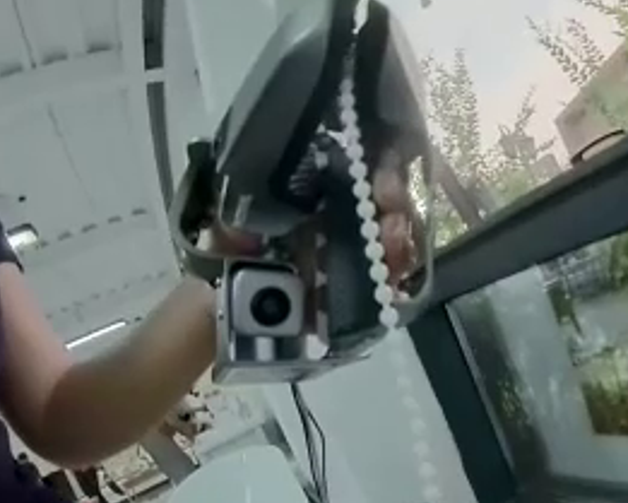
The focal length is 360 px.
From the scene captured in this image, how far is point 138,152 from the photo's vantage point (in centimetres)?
281.8

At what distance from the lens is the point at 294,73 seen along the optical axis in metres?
0.105

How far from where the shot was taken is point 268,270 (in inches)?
6.73

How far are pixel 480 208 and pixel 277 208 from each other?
76.7cm

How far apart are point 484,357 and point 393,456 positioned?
12.95 inches

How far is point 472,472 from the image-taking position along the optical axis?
66.5 cm

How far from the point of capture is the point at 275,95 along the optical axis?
0.113 m

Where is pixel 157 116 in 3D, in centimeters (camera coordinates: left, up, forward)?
(101.0, 85.8, 239.6)

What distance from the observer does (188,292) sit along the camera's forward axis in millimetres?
275

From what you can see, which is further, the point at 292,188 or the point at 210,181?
the point at 210,181

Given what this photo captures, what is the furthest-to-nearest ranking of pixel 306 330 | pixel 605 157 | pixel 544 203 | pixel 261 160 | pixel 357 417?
pixel 357 417, pixel 544 203, pixel 605 157, pixel 306 330, pixel 261 160

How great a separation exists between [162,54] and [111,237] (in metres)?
2.156

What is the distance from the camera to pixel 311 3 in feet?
0.336

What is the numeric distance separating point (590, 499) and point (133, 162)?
130.98 inches

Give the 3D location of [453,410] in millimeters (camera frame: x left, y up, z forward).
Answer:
(-297, -352, 708)

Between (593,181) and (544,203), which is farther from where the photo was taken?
(544,203)

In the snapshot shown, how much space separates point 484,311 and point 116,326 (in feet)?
18.956

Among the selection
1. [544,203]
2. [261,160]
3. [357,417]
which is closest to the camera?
[261,160]

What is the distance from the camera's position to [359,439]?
0.649 meters

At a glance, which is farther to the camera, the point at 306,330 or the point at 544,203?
the point at 544,203

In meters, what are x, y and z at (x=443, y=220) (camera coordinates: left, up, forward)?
(-0.316, 0.086, 0.875)

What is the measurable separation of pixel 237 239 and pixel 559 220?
42.4 cm

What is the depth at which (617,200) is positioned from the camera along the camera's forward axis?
1.083 feet
